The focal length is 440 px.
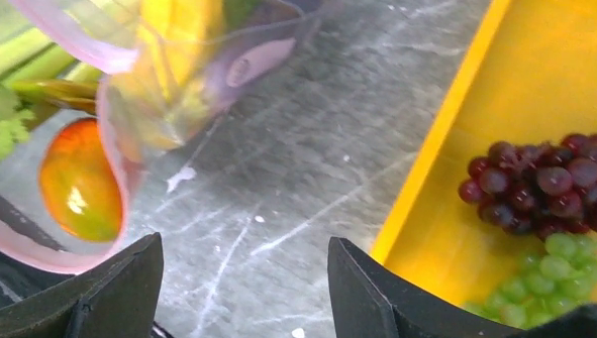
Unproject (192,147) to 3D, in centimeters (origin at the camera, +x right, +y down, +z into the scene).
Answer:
(-10.0, -2.0, 40.5)

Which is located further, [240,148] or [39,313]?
[240,148]

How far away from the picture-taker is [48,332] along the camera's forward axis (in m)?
0.067

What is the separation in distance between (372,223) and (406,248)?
0.117 ft

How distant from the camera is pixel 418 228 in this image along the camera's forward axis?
15.15 inches

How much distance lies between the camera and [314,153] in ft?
1.311

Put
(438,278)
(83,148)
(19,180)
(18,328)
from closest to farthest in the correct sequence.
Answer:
(18,328) → (83,148) → (438,278) → (19,180)

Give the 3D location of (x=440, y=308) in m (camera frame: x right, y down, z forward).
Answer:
(0.027, 0.027, 0.085)

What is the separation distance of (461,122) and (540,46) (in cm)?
9.5

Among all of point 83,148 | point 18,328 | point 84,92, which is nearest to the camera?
point 18,328

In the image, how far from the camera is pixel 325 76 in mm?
408

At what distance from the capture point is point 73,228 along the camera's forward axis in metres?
0.217

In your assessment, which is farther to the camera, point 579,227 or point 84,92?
point 579,227

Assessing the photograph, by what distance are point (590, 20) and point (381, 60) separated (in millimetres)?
179

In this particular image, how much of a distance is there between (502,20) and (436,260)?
21.9 cm

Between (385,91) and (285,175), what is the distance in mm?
117

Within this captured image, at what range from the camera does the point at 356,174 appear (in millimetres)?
396

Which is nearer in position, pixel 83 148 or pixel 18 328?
pixel 18 328

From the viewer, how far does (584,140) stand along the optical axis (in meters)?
0.349

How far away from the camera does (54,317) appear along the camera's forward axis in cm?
7.2

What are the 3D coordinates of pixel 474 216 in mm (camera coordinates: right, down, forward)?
(149, 41, 385)

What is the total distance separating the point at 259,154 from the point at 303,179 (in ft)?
0.152

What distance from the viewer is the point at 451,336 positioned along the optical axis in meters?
0.063
